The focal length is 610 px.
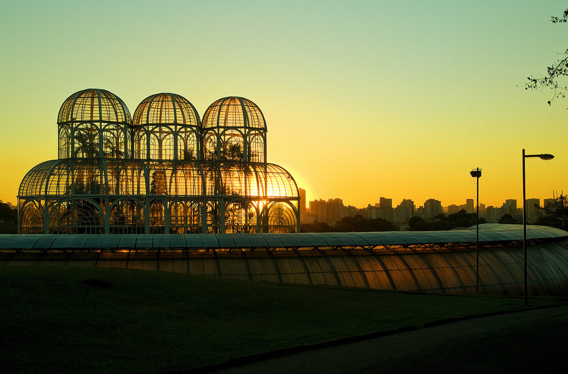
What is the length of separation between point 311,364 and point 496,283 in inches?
1545

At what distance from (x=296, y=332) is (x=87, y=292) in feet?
28.0

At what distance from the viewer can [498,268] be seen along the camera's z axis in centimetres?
5506

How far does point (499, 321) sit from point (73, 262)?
29.1 meters

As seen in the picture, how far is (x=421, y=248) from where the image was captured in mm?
54062

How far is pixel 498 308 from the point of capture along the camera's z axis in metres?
33.7

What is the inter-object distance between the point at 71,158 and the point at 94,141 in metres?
3.97

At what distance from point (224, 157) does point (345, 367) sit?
173 ft

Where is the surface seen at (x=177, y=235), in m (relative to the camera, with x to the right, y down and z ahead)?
(-8.29, 3.79, 47.16)

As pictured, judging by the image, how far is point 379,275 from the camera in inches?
1887

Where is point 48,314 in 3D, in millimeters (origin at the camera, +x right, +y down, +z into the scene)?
(-8039, 4355, 20734)

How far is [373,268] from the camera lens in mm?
48469

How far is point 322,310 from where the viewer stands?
28703 millimetres

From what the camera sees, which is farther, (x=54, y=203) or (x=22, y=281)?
(x=54, y=203)

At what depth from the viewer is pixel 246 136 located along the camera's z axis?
69.8m

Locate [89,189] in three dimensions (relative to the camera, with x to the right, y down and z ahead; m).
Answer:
(-18.76, 0.27, 58.59)

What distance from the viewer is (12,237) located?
45.3m

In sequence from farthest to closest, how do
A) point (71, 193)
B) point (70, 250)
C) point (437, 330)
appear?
point (71, 193) > point (70, 250) > point (437, 330)

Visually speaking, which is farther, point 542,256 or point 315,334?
point 542,256

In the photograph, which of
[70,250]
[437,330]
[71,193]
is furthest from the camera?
[71,193]

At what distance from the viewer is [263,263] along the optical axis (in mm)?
46219

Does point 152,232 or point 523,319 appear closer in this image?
point 523,319

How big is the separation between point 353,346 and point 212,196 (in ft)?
137
